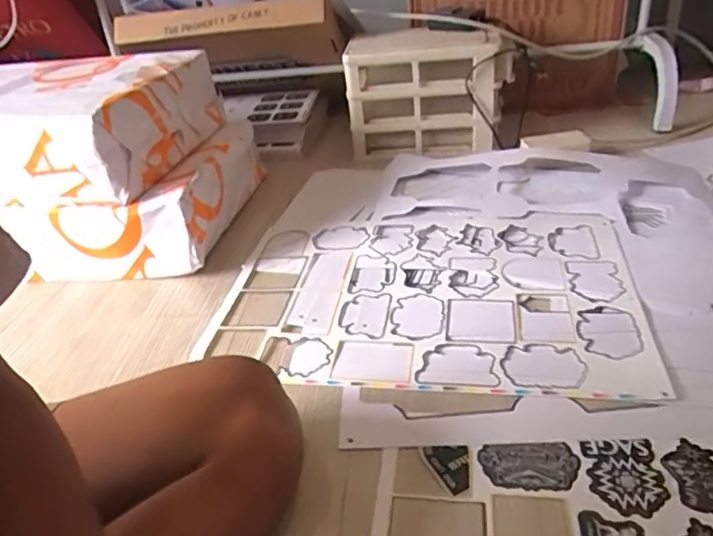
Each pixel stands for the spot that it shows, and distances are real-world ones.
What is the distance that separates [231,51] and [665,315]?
940 millimetres

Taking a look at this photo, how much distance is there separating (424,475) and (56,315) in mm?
521

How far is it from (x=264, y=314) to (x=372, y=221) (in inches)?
9.06

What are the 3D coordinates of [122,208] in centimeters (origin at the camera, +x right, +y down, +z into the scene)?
(-30.0, -7.6, 73.0)

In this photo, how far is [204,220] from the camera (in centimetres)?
75.3

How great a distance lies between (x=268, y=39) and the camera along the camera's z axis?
1.115 metres

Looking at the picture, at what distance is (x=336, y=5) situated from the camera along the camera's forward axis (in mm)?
1063

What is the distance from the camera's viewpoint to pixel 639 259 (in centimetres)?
66.4

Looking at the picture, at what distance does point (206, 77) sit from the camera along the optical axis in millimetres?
945

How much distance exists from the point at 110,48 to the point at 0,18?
196mm

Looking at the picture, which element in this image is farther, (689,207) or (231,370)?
(689,207)

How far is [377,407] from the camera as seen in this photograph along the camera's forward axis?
543 mm

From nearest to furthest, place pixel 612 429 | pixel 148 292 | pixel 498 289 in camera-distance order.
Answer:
pixel 612 429, pixel 498 289, pixel 148 292

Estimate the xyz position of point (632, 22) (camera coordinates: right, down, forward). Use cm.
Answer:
(48.6, -43.2, 100.2)

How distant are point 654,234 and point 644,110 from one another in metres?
0.468

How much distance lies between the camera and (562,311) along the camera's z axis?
0.623 meters

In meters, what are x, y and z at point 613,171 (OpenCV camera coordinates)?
(0.376, -0.141, 0.833)

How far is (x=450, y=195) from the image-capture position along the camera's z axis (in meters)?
0.865

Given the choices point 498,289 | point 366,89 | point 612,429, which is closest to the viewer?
point 612,429

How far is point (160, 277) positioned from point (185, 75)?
12.67 inches

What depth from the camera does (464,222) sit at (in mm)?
781

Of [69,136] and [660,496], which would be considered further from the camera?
[69,136]
